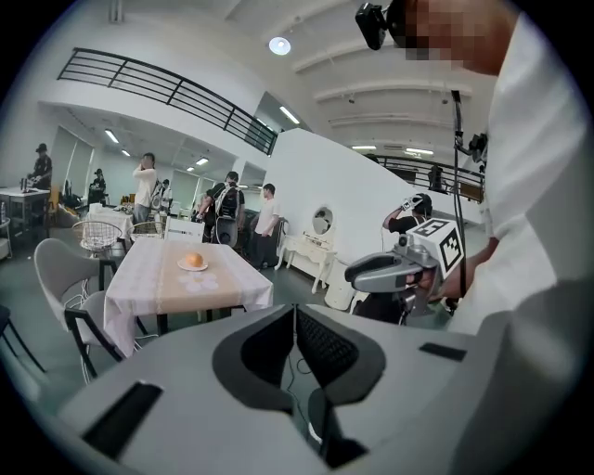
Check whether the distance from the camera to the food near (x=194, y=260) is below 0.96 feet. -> No
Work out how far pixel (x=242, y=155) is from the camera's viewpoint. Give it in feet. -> It's about 11.1 feet away.
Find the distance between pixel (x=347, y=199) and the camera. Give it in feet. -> Pixel (x=347, y=199) sits about 8.4 feet away.
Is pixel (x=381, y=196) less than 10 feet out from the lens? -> Yes
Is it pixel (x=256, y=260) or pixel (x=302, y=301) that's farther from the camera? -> Pixel (x=256, y=260), I'd say.
